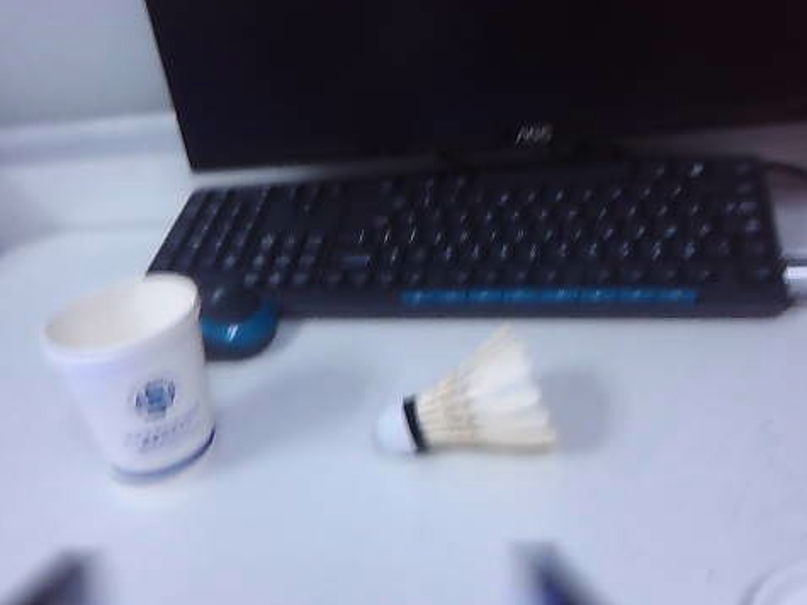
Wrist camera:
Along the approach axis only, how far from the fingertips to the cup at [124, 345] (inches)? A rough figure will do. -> About 8 in
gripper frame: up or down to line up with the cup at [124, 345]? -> Down
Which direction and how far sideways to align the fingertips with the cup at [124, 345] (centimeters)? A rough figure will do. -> Left: 11 cm
